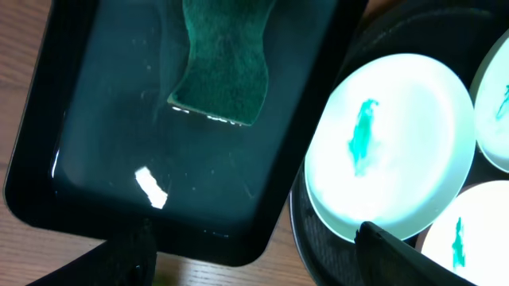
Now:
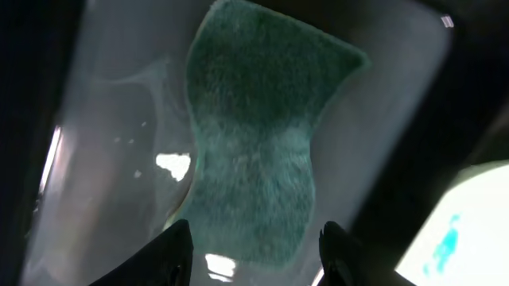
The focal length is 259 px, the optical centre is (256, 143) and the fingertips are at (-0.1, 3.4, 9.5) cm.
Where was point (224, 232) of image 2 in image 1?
[210, 92]
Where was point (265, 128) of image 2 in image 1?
[233, 16]
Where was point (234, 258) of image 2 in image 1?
[217, 113]
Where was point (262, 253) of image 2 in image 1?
[236, 109]
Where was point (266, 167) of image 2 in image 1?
[235, 45]
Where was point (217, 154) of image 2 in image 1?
[204, 41]
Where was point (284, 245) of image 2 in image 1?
[250, 104]
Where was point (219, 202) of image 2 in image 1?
[206, 70]
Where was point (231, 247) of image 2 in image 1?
[214, 103]
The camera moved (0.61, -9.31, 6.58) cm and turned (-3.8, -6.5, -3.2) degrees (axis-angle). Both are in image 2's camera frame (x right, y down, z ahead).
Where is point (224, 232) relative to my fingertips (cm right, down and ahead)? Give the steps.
In image 1: (210, 92)
Lens distortion: small
Corrected for the turn = (210, 92) rotated by (3.8, 6.5, 3.2) degrees = (243, 73)
Shift in y = 73 - 232 = -159 px
Pixels from centre = 73 - 143 = -70 px
Depth = (focal length * move down - pixels from centre * move ahead) / shift = (259 * (-9.31) - (-70) * 6.58) / (-159) = (-2411.29 - (-460.6)) / (-159) = -1950.69 / (-159) = 12.3 cm
Right of the camera = (x - centre x) * depth / focal length = (224 - 256) * 12.3 / 259 = -1.5 cm
Down from the camera = (y - centre y) * depth / focal length = (232 - 143) * 12.3 / 259 = 4.2 cm
From the fingertips = (right, down, depth) - fingertips = (-1.5, 4.2, 12.3) - (-0.1, 3.4, 9.5) = (-1.4, 0.8, 2.8) cm
Would the fingertips close on that exact spot? no
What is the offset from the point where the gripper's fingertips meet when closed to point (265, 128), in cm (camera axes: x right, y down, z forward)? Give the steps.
In image 1: (233, 16)
Lens distortion: small
Corrected for the turn = (233, 16) rotated by (3.8, 6.5, 3.2) degrees = (270, -6)
Shift in y = -6 - 128 = -134 px
Pixels from centre = -6 - 143 = -149 px
Depth = (focal length * move down - pixels from centre * move ahead) / shift = (259 * (-9.31) - (-149) * 6.58) / (-134) = (-2411.29 - (-980.42)) / (-134) = -1430.87 / (-134) = 10.7 cm
Right of the camera = (x - centre x) * depth / focal length = (265 - 256) * 10.7 / 259 = 0.4 cm
Down from the camera = (y - centre y) * depth / focal length = (128 - 143) * 10.7 / 259 = -0.6 cm
From the fingertips = (right, down, depth) - fingertips = (0.4, -0.6, 10.7) - (-0.1, 3.4, 9.5) = (0.5, -4.0, 1.2) cm
Would the fingertips close on that exact spot? no
